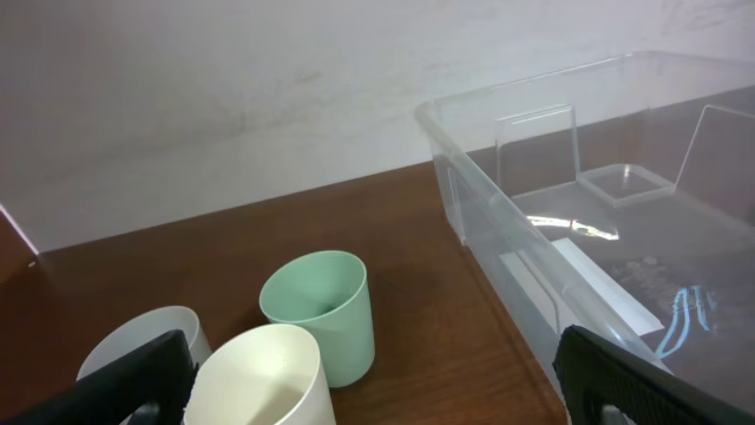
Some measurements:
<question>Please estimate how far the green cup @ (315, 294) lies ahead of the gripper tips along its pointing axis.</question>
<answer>Close to 0.19 meters.</answer>
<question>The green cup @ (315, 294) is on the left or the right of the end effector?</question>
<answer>I'm going with left.</answer>
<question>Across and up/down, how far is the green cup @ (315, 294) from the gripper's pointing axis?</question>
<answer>Move 0.05 meters left and 0.13 meters down.</answer>
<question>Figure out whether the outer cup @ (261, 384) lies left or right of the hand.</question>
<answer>I'd say left.</answer>
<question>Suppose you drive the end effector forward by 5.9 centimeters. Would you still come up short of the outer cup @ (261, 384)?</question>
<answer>yes</answer>
